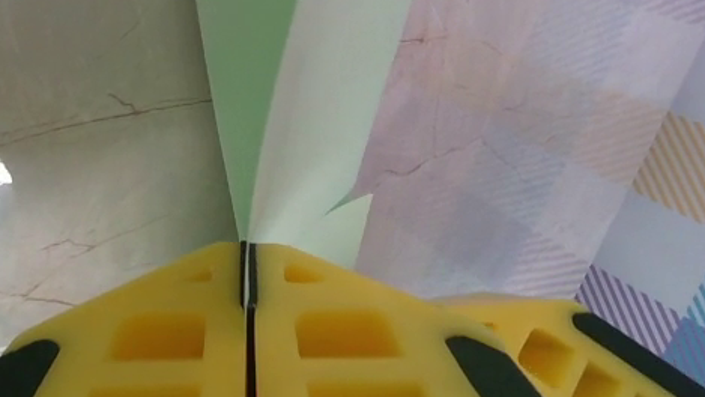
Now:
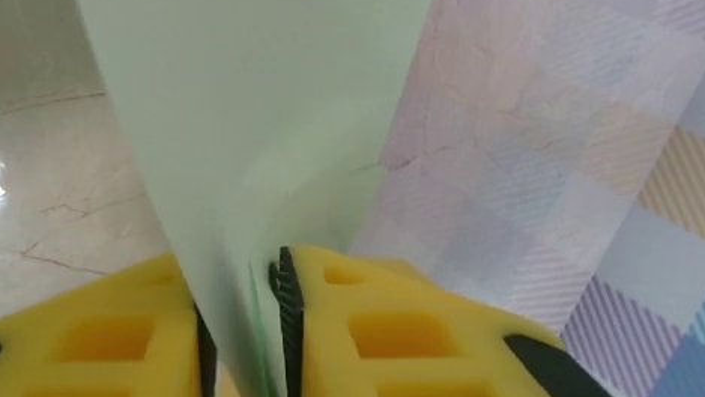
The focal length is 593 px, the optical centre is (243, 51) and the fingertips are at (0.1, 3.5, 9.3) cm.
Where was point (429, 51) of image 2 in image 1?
[438, 52]
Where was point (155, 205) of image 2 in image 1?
[167, 235]
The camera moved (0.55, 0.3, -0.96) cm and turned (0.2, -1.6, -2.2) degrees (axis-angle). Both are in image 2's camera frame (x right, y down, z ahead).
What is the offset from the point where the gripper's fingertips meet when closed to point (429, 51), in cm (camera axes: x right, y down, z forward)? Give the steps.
In image 1: (438, 52)
Lens distortion: small
With the camera's turn undone = (438, 52) rotated by (-0.2, 1.6, 2.2) degrees = (456, 62)
Shift in x = 456 - 429 = 27 px
Pixels from centre = 456 - 243 = 213 px
Depth = (focal length * move right - pixels from centre * move ahead) / shift = (593 * 0.55 - 213 * (-0.96)) / 27 = (326.15 - (-204.48)) / 27 = 530.63 / 27 = 19.7 cm
Right of the camera = (x - centre x) * depth / focal length = (429 - 243) * 19.7 / 593 = 6.2 cm
Down from the camera = (y - centre y) * depth / focal length = (51 - 51) * 19.7 / 593 = 0.0 cm
Offset = (right, down, depth) - fingertips = (6.2, 0.0, 19.7) - (0.1, 3.5, 9.3) = (6.1, -3.5, 10.4) cm
Between the fingers? no
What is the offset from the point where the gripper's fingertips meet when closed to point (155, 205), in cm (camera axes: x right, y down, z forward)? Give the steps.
In image 1: (167, 235)
Lens distortion: small
With the camera's turn undone = (167, 235) rotated by (-0.2, 1.6, 2.2) degrees = (177, 234)
Shift in y = 234 - 205 = 29 px
Pixels from centre = 234 - 51 = 183 px
Depth = (focal length * move down - pixels from centre * move ahead) / shift = (593 * 0.3 - 183 * (-0.96)) / 29 = (177.9 - (-175.68)) / 29 = 353.58 / 29 = 12.2 cm
Right of the camera = (x - centre x) * depth / focal length = (155 - 243) * 12.2 / 593 = -1.8 cm
Down from the camera = (y - centre y) * depth / focal length = (205 - 51) * 12.2 / 593 = 3.2 cm
Offset = (right, down, depth) - fingertips = (-1.8, 3.2, 12.2) - (0.1, 3.5, 9.3) = (-1.9, -0.3, 2.9) cm
Between the fingers? no
